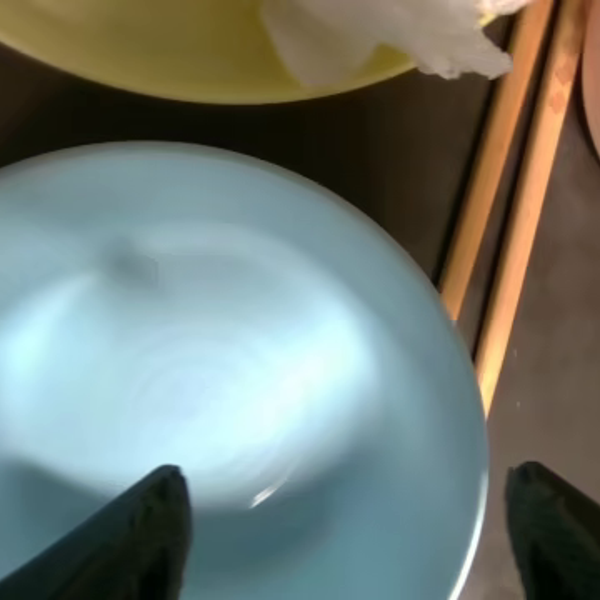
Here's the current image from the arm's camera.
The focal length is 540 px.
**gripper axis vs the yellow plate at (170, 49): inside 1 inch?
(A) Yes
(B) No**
B

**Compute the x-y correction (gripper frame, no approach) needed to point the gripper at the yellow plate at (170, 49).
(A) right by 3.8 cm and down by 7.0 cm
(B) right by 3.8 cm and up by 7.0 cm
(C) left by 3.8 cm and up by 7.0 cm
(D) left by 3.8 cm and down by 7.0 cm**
C

